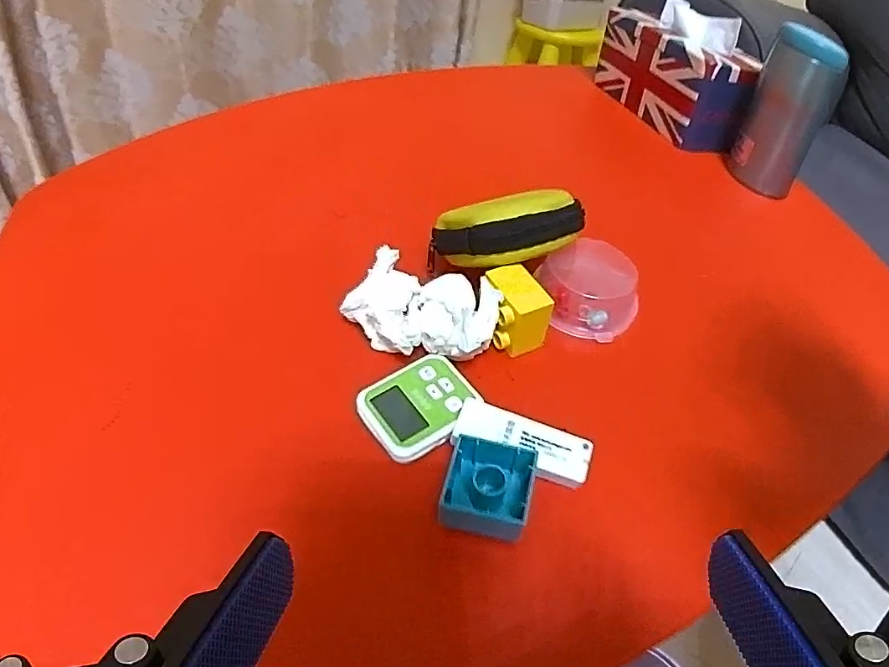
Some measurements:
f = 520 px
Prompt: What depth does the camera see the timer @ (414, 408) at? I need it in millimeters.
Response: 219 mm

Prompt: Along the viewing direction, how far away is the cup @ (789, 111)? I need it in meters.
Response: 0.329 m

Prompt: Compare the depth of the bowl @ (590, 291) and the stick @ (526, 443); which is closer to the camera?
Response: The stick

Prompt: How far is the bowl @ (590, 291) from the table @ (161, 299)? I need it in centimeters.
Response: 24.1 cm

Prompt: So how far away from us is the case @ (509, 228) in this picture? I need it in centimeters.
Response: 22.9 cm

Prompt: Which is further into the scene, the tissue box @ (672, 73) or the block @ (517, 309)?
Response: The tissue box

